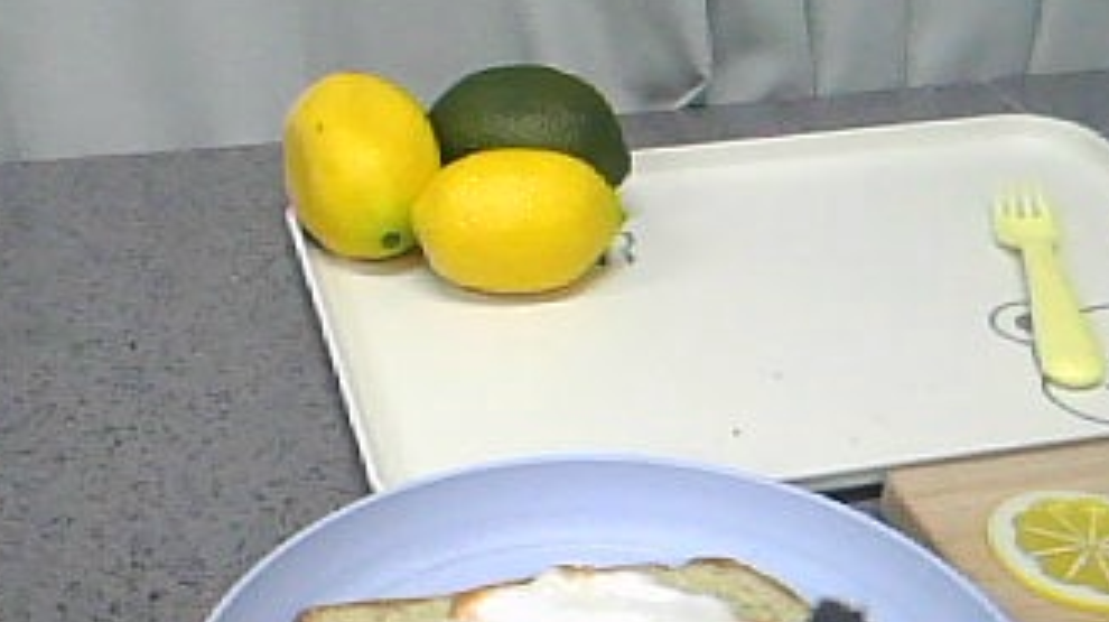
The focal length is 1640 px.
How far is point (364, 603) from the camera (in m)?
0.459
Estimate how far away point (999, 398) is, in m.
0.602
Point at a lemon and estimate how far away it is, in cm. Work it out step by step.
Pixel: (364, 156)
Opposite edges: (361, 72), (361, 257)
Apparent span = 257 − 72 = 185 px
Physical span ≈ 7.6 cm
Depth = focal length × physical span ÷ apparent span = 1640 × 7.6 ÷ 185 = 67.4 cm
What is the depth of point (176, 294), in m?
0.666
